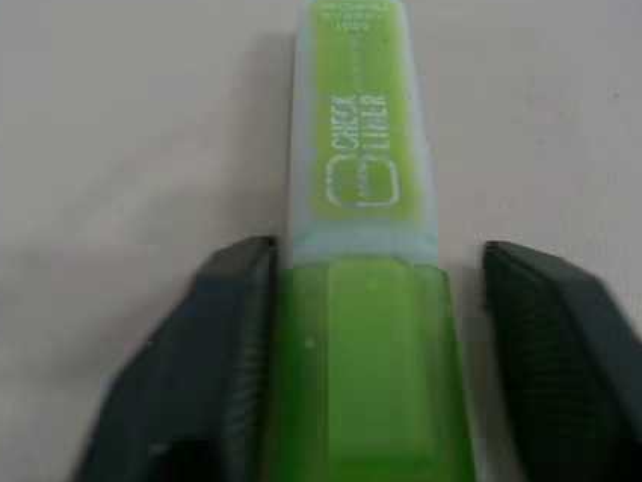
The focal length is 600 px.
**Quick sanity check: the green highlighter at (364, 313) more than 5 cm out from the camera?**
Yes.

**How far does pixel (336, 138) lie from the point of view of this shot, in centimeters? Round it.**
Close to 10 cm.

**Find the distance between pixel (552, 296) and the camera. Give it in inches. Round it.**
3 in.

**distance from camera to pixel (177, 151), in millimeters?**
It's roughly 121 mm from the lens.

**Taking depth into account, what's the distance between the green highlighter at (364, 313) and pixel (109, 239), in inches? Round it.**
That's roughly 2 in.

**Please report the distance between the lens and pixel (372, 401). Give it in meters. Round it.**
Its depth is about 0.08 m.

